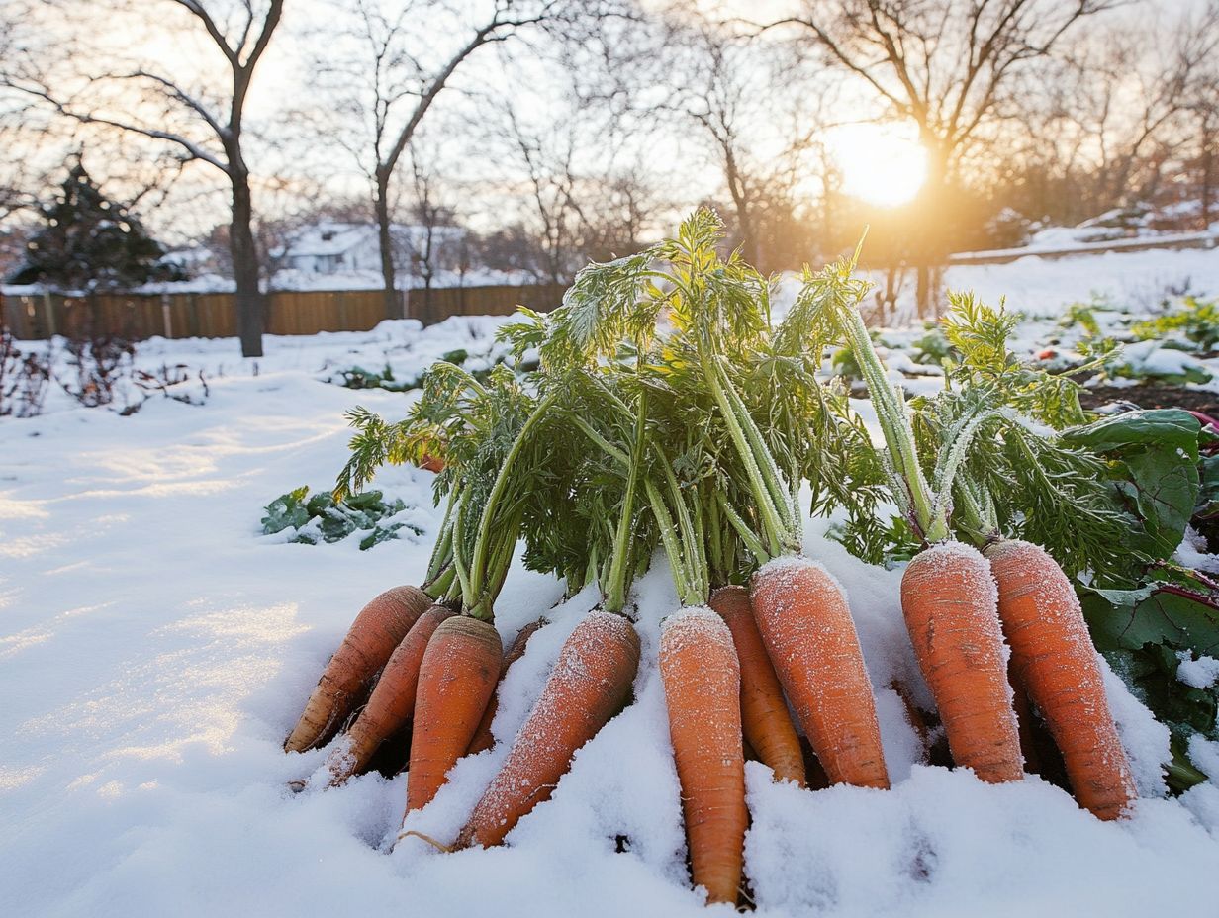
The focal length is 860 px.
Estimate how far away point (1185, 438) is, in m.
0.558
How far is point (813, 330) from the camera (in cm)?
56.2
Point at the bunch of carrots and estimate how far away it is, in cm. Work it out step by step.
Pixel: (729, 539)
Edge pixels: (339, 491), (1119, 520)
Apparent size = √((1119 - 339)² + (520 - 491)²) = 781 px
Actual size ≈ 49.4 cm
Depth = focal length × actual size / apparent size = 860 × 49.4 / 781 = 54.4 cm
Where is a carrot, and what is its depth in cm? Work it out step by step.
Pixel: (707, 744)
Edge pixels: (695, 607), (721, 900)
Apparent size = √((721 - 695)² + (900 - 607)²) = 294 px
Actual size ≈ 16.6 cm
Depth = focal length × actual size / apparent size = 860 × 16.6 / 294 = 48.6 cm
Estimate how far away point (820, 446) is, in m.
0.564
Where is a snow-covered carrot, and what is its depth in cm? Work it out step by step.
Pixel: (939, 568)
Edge pixels: (851, 261), (1001, 780)
Apparent size = √((1001 - 851)² + (780 - 261)²) = 540 px
Actual size ≈ 31.4 cm
Depth = focal length × actual size / apparent size = 860 × 31.4 / 540 = 50.0 cm
